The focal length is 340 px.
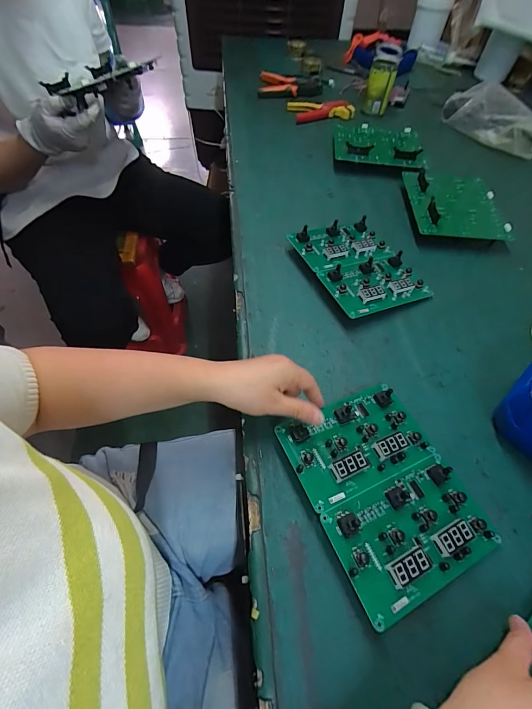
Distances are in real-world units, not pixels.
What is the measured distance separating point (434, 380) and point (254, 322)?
26.1cm

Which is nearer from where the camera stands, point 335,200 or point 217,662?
point 217,662

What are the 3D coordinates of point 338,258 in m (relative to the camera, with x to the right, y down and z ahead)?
(0.117, -0.155, 0.548)

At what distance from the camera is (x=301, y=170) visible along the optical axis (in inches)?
28.86

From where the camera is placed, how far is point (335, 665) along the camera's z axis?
11.43 inches

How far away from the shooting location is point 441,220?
60.1 cm

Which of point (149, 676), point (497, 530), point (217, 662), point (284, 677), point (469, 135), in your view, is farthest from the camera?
point (469, 135)

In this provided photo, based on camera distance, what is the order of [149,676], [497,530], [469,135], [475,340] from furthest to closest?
[469,135] → [475,340] → [497,530] → [149,676]

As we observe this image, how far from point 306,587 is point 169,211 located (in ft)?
2.955

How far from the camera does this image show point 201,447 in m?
0.476

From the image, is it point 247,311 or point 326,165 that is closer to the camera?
point 247,311

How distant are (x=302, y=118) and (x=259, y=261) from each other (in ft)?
1.717

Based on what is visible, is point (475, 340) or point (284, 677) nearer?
point (284, 677)

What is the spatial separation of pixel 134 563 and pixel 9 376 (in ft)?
0.587

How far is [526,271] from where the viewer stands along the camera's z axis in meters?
0.586

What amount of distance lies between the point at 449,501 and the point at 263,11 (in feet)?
5.485

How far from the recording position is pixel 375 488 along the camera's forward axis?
35.8cm

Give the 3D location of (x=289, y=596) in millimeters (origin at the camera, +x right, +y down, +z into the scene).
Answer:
(22, 226, 317)

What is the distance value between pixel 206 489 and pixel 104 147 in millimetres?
800

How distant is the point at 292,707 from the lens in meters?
0.275

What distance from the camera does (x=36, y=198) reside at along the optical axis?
2.507ft

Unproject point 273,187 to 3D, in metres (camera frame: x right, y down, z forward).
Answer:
(0.015, -0.340, 0.689)

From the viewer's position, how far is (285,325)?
50.0 cm
